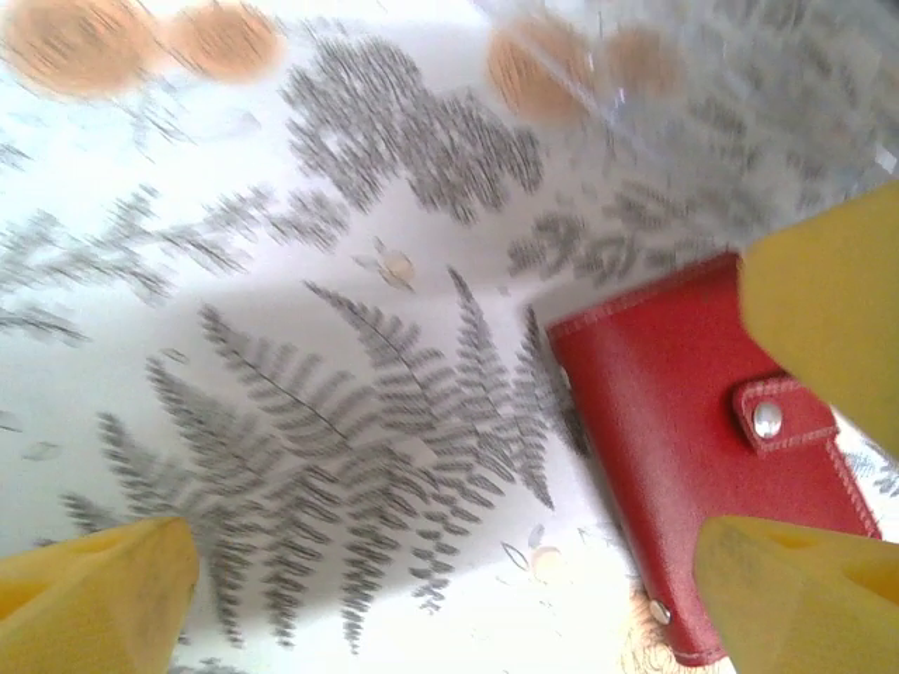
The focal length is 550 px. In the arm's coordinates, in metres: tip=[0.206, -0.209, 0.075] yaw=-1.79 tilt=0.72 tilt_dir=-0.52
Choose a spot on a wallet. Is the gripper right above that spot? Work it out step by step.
Wallet: at (700, 428)
Going straight down, the gripper lands at: (408, 509)
Offset right in the image ≈ 0.083 m
Offset up in the image ≈ 0.020 m
Image right, in the arm's axes = (cos(yaw), sin(yaw)) = (cos(-1.79), sin(-1.79)) = (-0.217, -0.976)
Image up, in the arm's axes = (-sin(yaw), cos(yaw)) = (0.976, -0.217)
Move = offset right · image right + offset up · image up = 0.083 · (-0.217, -0.976) + 0.020 · (0.976, -0.217) = (0.002, -0.085) m
New position = tip + move = (0.206, -0.209) + (0.002, -0.085) = (0.208, -0.294) m
Length of the move = √(0.002² + (-0.085)²) = 0.085 m
Lined up (within 0.02 m)? 0.085 ≥ 0.02, so no
